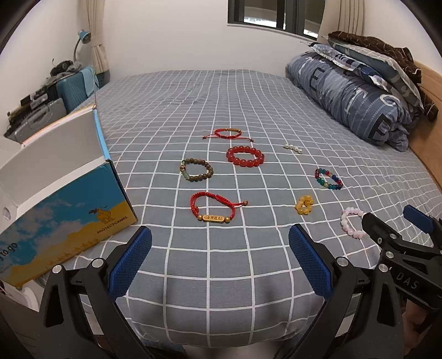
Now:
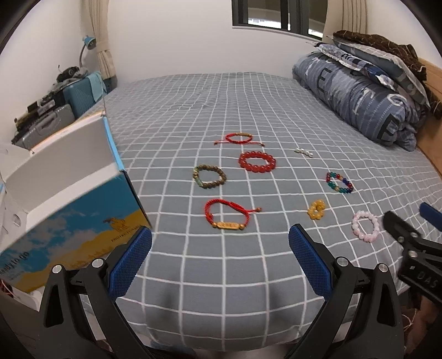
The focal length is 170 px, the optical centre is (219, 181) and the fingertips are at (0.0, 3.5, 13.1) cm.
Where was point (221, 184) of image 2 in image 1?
[208, 177]
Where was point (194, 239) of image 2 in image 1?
[178, 231]
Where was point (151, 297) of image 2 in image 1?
[136, 290]
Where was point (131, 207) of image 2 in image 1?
[117, 198]
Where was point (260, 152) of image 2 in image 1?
[249, 147]
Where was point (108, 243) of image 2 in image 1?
[94, 235]
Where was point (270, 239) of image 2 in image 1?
[256, 233]
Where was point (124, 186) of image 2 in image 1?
[109, 176]
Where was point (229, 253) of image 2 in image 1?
[214, 245]
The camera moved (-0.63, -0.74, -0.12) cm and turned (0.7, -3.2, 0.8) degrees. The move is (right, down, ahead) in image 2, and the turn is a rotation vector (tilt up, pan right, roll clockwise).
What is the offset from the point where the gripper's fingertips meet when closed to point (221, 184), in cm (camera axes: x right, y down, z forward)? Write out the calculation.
Match in image 1: (208, 177)
Lens distortion: small
Corrected for the turn = (208, 177) rotated by (-0.7, 3.2, -0.8) degrees = (217, 179)
Disparity in y = 179 − 184 = -5 px, too small to triangulate
Depth by eye ≈ 29.6 cm
Right of the camera = (x − centre x) × depth ÷ focal length = (221 − 219) × 29.6 ÷ 170 = 0.3 cm
Down from the camera = (y − centre y) × depth ÷ focal length = (184 − 181) × 29.6 ÷ 170 = 0.5 cm
From the fingertips = (right, down, depth) − fingertips = (0.3, 0.5, 29.6) − (0.0, 3.5, 13.1) = (0.3, -3.0, 16.5) cm
If I closed now, would that point be between the fingertips? no
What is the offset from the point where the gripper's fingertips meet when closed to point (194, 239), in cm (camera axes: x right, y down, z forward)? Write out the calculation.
Match in image 1: (178, 231)
Lens distortion: small
Corrected for the turn = (178, 231) rotated by (-0.7, 3.2, -0.8) degrees = (188, 233)
Disparity in x = 188 − 194 = -6 px, too small to triangulate
Depth by eye ≈ 21.7 cm
Right of the camera ≈ -3.5 cm
Down from the camera ≈ 7.7 cm
From the fingertips = (right, down, depth) − fingertips = (-3.5, 7.7, 21.7) − (0.0, 3.5, 13.1) = (-3.5, 4.2, 8.6) cm
If I closed now, would that point be between the fingertips? no
